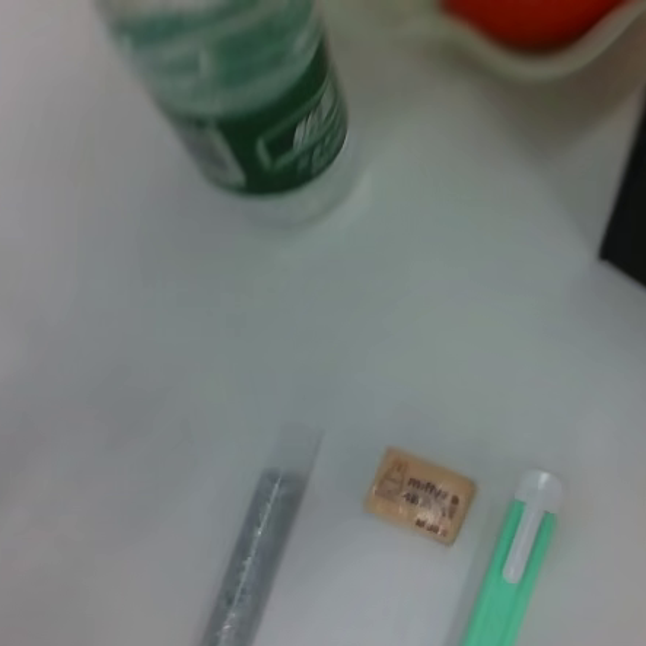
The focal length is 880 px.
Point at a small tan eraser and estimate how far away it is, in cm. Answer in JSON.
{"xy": [414, 495], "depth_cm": 28.2}
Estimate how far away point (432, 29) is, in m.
0.351
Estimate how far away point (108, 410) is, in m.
0.314
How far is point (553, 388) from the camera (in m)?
0.298
